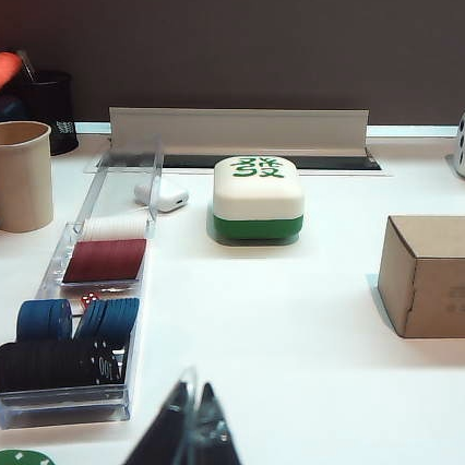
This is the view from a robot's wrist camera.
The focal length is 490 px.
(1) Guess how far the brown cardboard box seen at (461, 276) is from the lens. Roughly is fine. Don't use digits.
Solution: Thirty-four centimetres.
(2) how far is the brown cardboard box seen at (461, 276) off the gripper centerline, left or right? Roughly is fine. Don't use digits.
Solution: Right sixteen centimetres.
